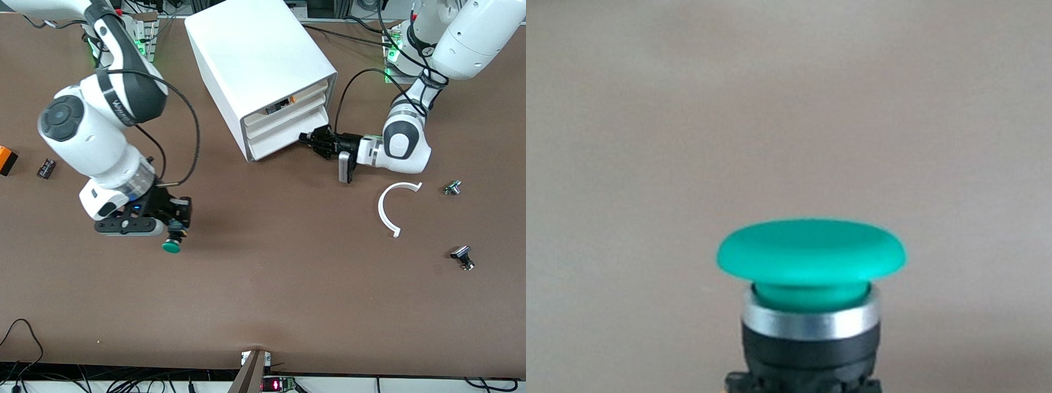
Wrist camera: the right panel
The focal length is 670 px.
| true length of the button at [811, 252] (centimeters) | 3.7 |
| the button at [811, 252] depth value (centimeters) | 13.2 |
